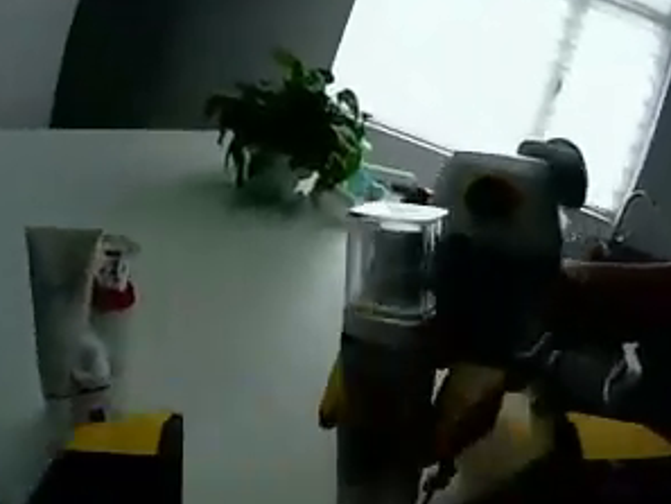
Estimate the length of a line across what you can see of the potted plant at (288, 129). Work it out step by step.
True span ~ 33.2 cm
Edges: (257, 82), (329, 189)
Apparent span = sqrt((329 - 257)**2 + (189 - 82)**2) = 129 px
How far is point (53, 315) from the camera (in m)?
0.29
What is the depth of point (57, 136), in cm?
103.7
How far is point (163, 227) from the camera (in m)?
0.79
